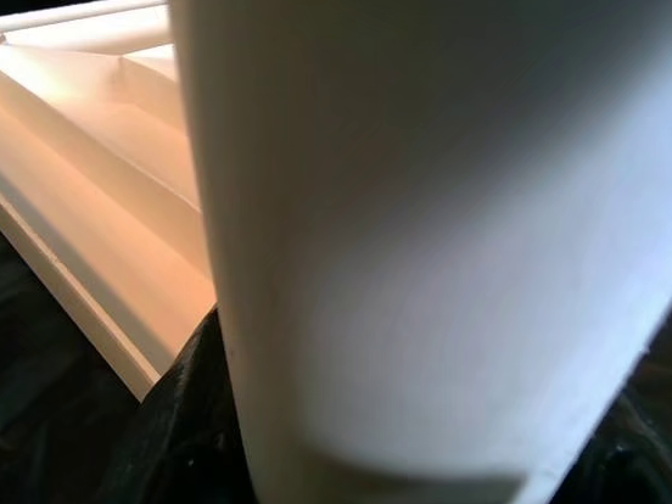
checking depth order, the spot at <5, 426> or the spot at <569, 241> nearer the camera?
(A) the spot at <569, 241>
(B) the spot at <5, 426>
A
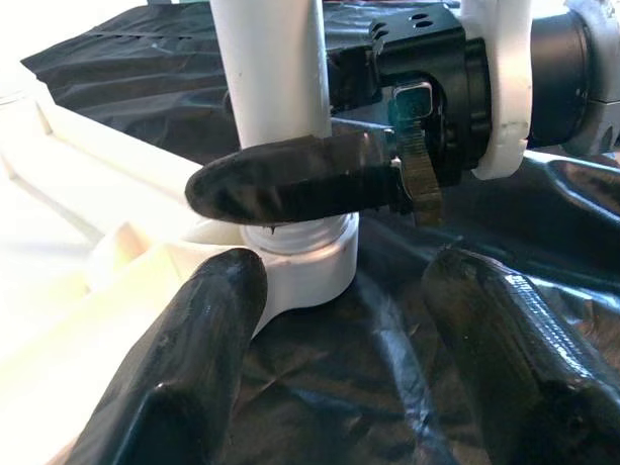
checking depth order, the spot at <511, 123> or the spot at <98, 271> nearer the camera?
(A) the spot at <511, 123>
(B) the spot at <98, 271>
A
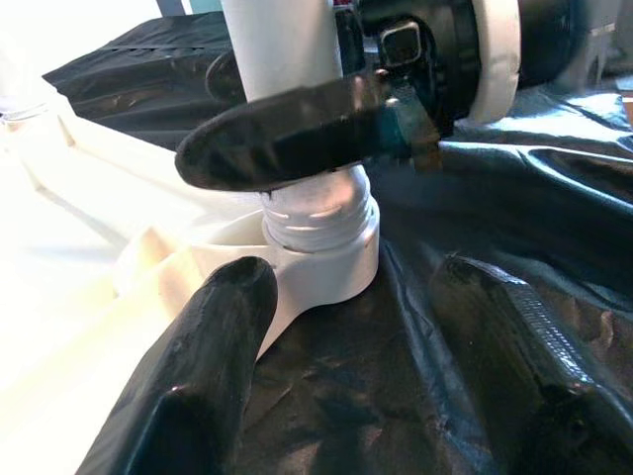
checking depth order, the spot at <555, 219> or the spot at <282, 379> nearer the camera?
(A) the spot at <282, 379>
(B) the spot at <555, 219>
A
